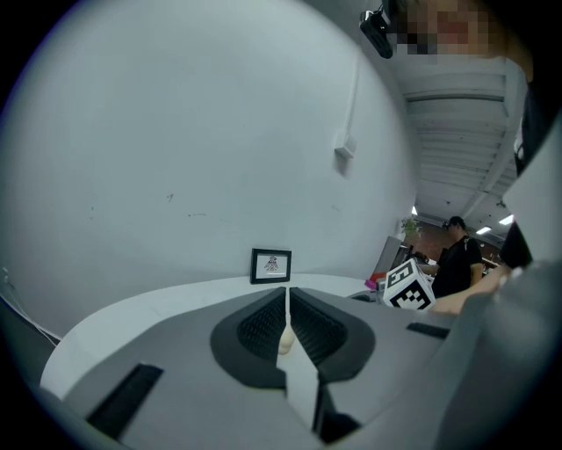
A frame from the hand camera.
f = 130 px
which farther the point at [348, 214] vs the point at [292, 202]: point at [348, 214]
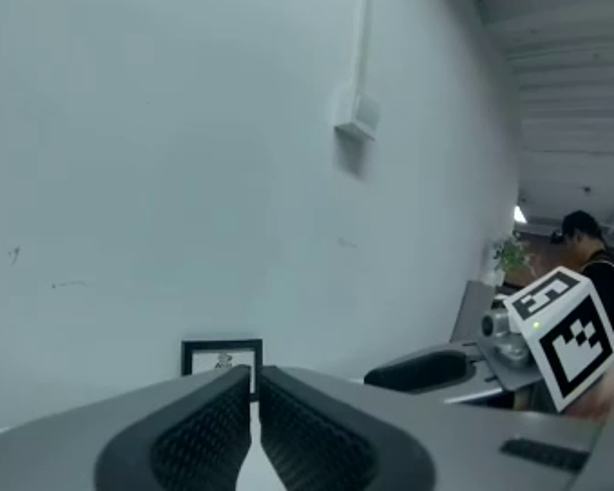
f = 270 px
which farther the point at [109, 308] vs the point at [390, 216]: point at [390, 216]
